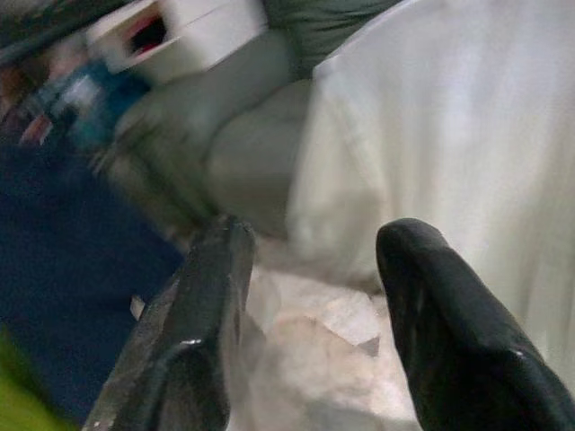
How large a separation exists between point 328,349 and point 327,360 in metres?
0.027

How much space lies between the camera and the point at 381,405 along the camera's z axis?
30.99 inches

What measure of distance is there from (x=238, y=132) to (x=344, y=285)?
51.4 cm

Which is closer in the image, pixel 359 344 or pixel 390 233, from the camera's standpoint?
pixel 390 233

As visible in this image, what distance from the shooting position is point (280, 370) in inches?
35.76

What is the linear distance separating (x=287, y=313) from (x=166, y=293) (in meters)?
0.992

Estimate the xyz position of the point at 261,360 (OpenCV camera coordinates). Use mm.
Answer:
(-69, 379, 944)

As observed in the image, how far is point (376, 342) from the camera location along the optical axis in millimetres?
881

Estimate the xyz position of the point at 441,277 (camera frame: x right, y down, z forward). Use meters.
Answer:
(0.029, 0.012, 0.068)

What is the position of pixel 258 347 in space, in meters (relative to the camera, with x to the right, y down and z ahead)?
(-0.081, 0.355, 0.976)

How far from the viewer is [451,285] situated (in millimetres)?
65

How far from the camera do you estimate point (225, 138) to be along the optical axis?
94.4 cm

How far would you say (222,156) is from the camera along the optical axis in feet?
3.066

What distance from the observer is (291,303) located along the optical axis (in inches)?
41.18

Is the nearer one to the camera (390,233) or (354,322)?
(390,233)

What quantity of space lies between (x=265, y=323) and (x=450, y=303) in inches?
39.71

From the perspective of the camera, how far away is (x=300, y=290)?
1.068m

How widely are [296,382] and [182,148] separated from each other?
67.6 cm

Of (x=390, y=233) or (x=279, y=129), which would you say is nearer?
(x=390, y=233)

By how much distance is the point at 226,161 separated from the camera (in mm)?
928

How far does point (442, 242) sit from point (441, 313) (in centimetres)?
2.2
